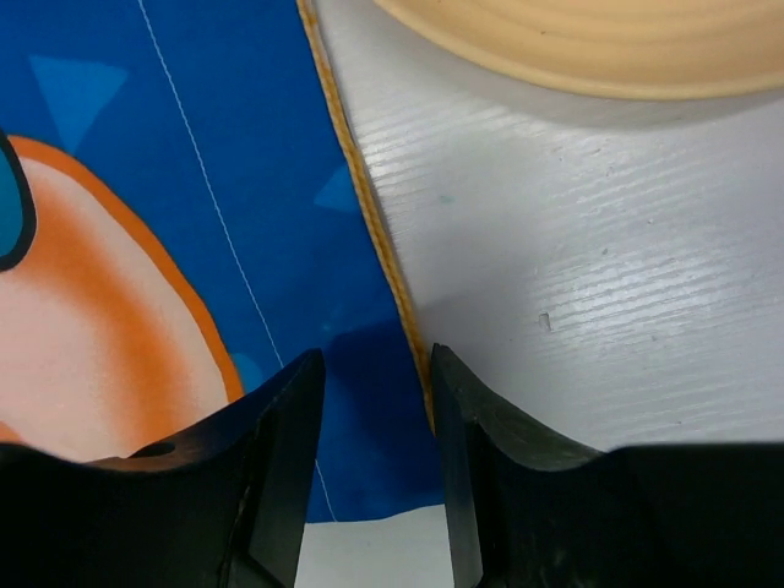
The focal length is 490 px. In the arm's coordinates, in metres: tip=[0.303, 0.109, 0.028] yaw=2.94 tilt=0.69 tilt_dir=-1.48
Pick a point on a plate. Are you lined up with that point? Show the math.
Plate: pixel (643, 49)
Where the gripper would land if it went straight down: (380, 356)
Error right in the image ≈ 0.069 m
Error up in the image ≈ 0.083 m
Image right, in the arm's axes = (cos(yaw), sin(yaw)) = (cos(2.94), sin(2.94)) = (-0.980, 0.200)
Image up, in the arm's axes = (-sin(yaw), cos(yaw)) = (-0.200, -0.980)
Move = error right · image right + error up · image up = 0.069 · (-0.980, 0.200) + 0.083 · (-0.200, -0.980) = (-0.084, -0.068) m
New position = tip + move = (0.303, 0.109) + (-0.084, -0.068) = (0.219, 0.041) m
Length of the move = √((-0.084)² + (-0.068)²) = 0.108 m
Lined up (within 0.02 m)? 0.108 ≥ 0.02, so no
